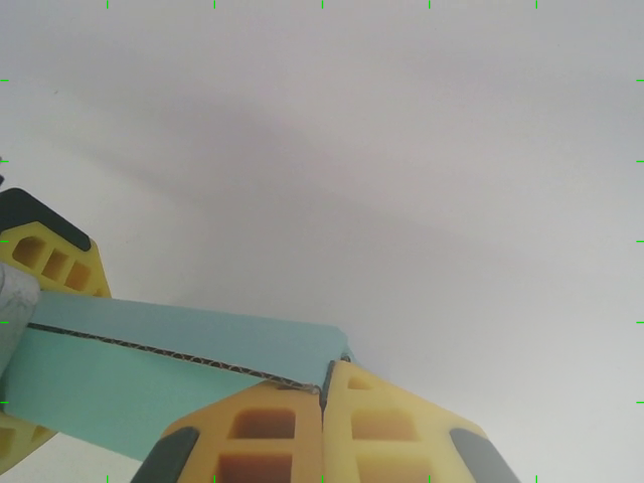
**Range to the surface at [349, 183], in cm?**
25.6

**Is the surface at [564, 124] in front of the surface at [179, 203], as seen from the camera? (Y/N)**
Y

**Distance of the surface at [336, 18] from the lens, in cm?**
32.4

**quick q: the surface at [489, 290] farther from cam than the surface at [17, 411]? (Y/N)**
Y

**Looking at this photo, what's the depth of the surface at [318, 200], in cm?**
25.6

